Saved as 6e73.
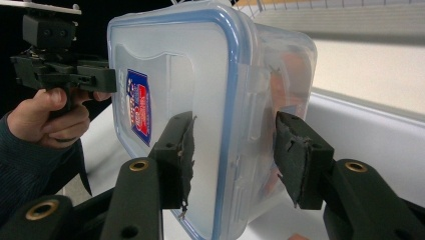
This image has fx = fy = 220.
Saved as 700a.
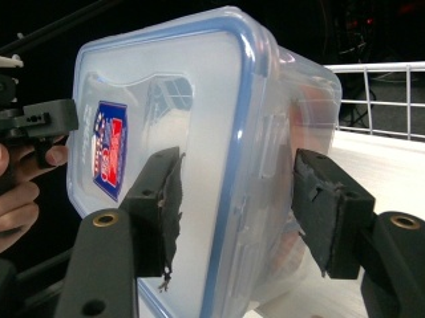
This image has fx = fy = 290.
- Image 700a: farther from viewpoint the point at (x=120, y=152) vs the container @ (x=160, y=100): point at (x=120, y=152)
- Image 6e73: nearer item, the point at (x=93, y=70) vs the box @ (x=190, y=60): box @ (x=190, y=60)
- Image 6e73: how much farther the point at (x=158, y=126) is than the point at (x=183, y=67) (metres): 0.060
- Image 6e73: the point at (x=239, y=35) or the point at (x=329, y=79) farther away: point at (x=329, y=79)
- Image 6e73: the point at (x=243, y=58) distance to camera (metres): 0.078
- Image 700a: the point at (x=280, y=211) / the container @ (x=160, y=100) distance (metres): 0.083
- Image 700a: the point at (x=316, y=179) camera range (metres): 0.087
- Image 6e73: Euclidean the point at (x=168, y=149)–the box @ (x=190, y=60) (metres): 0.049
